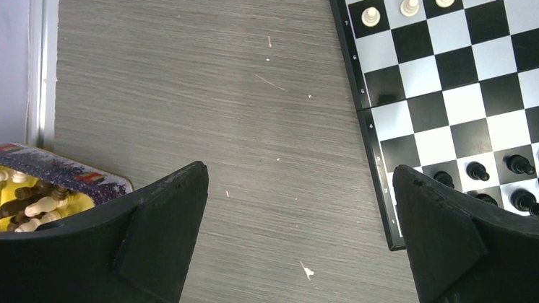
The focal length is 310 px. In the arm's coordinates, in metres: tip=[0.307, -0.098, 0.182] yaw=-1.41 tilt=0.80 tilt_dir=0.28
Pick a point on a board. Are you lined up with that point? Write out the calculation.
Board: pixel (497, 94)
Going straight down, the gripper lands at: (322, 135)
Gap right in the picture: about 0.154 m
Gap up in the picture: about 0.041 m
Picture right, in the arm's axes = (cos(yaw), sin(yaw)) = (cos(-1.41), sin(-1.41)) = (0.160, -0.987)
Picture up, in the arm's axes = (-sin(yaw), cos(yaw)) = (0.987, 0.160)
Move = gap right * picture right + gap up * picture up = 0.154 * (0.160, -0.987) + 0.041 * (0.987, 0.160) = (0.065, -0.145) m
Goal = tip + move = (0.307, -0.098) + (0.065, -0.145) = (0.372, -0.243) m
Distance to move = sqrt(0.065^2 + (-0.145)^2) = 0.159 m
Lined up (within 0.02 m)? 0.159 >= 0.02, so no
